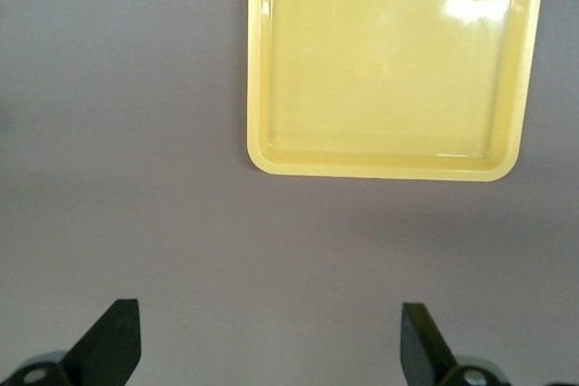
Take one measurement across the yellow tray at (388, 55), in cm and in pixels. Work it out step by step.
Actual span ≈ 33.8 cm
Edge pixels: (248, 58), (530, 68)
Apparent span = sqrt((530 - 248)^2 + (68 - 58)^2) = 282 px
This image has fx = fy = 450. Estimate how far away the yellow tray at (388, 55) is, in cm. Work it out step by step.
Depth = focal length * actual span / apparent span = 450 * 33.8 / 282 = 53.9 cm
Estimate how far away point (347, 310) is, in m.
0.622
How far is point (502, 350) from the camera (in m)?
0.636
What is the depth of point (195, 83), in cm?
55.5
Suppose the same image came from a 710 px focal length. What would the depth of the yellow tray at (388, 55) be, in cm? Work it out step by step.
Depth = focal length * actual span / apparent span = 710 * 33.8 / 282 = 85.1 cm
